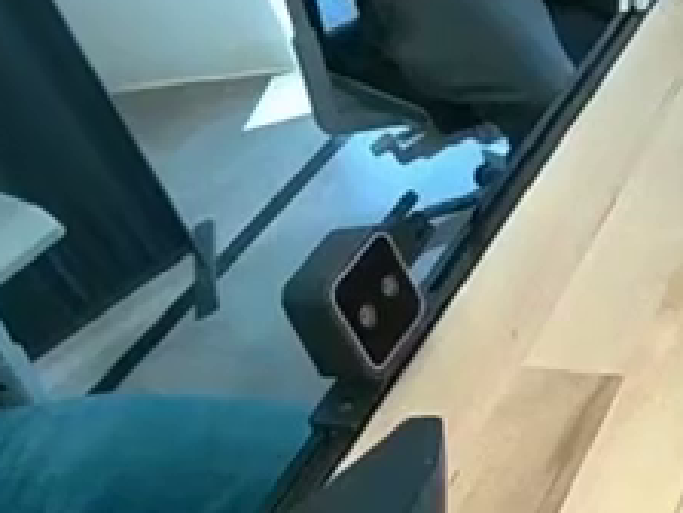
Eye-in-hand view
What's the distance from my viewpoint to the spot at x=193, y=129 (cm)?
about 326.8 centimeters
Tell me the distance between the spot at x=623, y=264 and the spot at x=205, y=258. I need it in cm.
about 208.3 centimeters
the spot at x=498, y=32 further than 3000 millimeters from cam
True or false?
false
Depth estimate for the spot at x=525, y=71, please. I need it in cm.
about 138.3 centimeters
